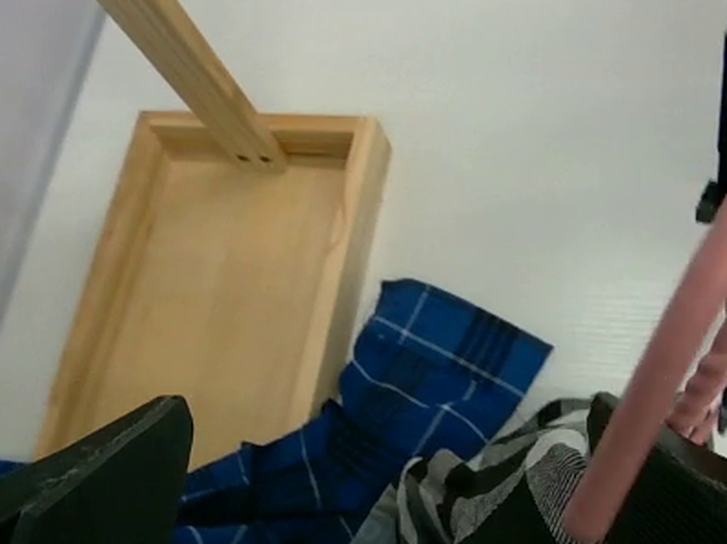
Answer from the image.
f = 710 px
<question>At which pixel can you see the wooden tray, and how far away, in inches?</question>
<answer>(223, 268), 25.5 inches</answer>
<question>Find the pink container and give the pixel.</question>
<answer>no pink container visible</answer>
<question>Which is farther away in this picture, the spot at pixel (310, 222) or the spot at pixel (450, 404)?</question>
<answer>the spot at pixel (310, 222)</answer>
